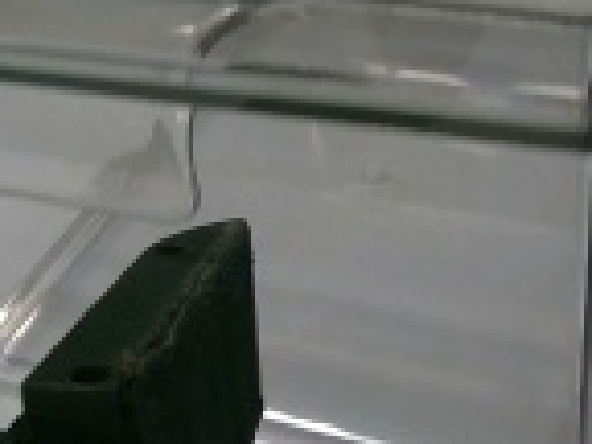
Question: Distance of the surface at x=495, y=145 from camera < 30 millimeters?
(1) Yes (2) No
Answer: (2) No

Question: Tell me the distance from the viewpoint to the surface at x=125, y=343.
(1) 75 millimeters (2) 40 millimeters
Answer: (1) 75 millimeters

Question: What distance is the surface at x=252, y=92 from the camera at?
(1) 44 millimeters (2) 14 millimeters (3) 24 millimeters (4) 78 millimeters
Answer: (4) 78 millimeters

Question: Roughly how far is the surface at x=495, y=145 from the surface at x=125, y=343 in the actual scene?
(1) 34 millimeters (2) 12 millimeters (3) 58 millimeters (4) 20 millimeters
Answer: (1) 34 millimeters

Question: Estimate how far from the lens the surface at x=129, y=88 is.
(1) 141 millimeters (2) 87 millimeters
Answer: (2) 87 millimeters

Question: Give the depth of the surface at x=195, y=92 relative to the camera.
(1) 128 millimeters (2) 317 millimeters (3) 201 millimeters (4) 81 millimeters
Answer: (4) 81 millimeters

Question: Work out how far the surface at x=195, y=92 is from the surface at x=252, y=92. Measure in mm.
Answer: 6 millimeters

